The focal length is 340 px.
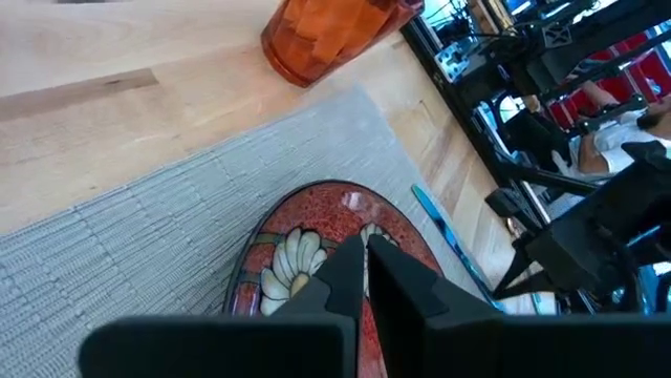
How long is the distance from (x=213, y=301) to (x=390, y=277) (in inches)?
5.23

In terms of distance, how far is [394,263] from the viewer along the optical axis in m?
0.082

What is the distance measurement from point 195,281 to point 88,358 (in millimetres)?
153

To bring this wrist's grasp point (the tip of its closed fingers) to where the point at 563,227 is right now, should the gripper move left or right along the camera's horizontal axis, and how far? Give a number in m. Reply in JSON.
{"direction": "right", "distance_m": 0.200}

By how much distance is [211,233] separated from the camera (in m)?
0.192

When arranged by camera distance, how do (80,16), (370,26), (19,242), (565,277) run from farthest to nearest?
1. (565,277)
2. (370,26)
3. (80,16)
4. (19,242)

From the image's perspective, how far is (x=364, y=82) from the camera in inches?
15.37

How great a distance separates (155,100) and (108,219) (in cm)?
7.9

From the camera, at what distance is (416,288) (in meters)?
0.069

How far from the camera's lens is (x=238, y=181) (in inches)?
8.62

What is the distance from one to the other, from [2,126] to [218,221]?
10.2 centimetres

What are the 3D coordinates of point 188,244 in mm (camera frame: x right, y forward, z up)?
(-80, 181, -27)

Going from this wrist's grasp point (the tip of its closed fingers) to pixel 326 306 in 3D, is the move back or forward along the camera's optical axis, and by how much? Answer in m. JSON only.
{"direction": "back", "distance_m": 0.048}

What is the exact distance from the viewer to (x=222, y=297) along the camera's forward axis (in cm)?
18.2

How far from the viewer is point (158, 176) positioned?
184 mm

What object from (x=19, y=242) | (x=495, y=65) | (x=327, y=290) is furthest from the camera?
(x=495, y=65)

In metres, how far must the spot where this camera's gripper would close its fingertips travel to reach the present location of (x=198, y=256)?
0.113

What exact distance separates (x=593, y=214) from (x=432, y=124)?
0.231 m

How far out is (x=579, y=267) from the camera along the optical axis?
11.49 inches

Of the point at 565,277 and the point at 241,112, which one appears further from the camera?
the point at 565,277

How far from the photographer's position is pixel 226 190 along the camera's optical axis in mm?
210

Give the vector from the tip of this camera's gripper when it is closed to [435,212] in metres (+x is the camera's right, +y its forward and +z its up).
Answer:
(0.100, 0.277, -0.003)

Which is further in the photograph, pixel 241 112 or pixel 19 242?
pixel 241 112

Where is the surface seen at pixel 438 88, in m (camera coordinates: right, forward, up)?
(0.166, 0.561, 0.172)

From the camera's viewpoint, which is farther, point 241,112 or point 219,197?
point 241,112

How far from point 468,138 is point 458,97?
7.0cm

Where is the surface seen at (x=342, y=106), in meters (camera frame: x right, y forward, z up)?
(0.004, 0.338, 0.086)
